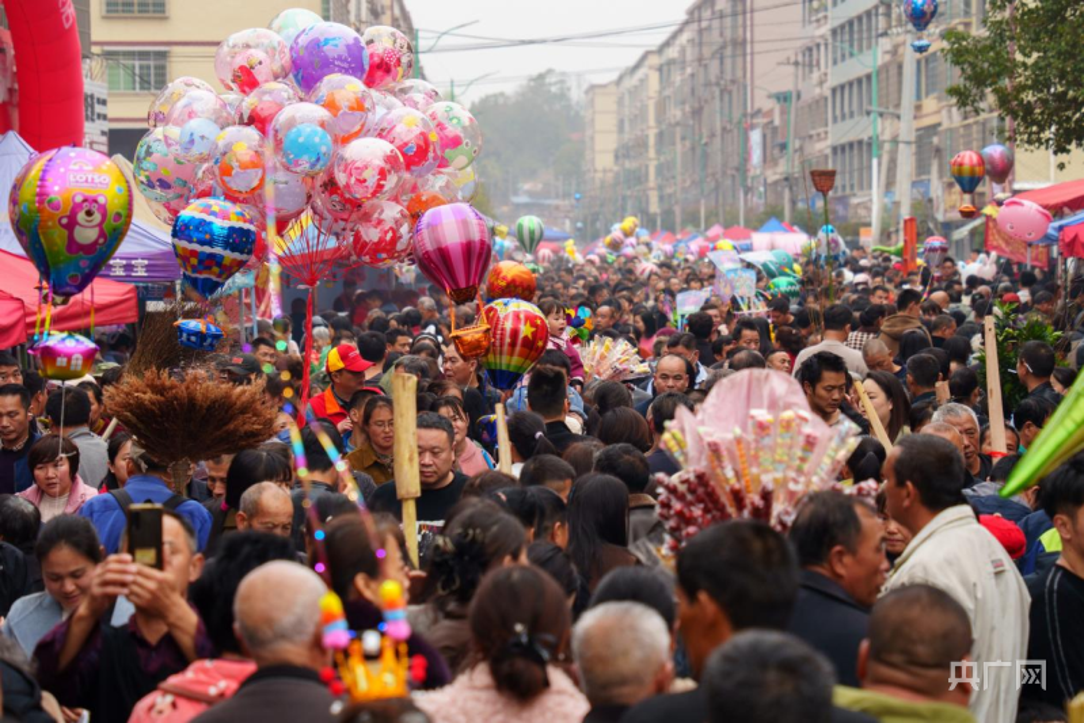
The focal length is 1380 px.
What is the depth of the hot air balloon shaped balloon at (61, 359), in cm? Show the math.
Edges: (32, 351), (98, 351)
Physical size: about 34.3 cm
Size in the image = 98 - 32 = 66 px
Depth = focal length * physical size / size in the image = 1380 * 34.3 / 66 = 717.2 cm
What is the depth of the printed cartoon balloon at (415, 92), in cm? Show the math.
Edges: (394, 94), (440, 94)
Physical size: about 38.8 cm
Size in the image = 440 - 394 = 46 px
Depth = focal length * physical size / size in the image = 1380 * 38.8 / 46 = 1164.0 cm
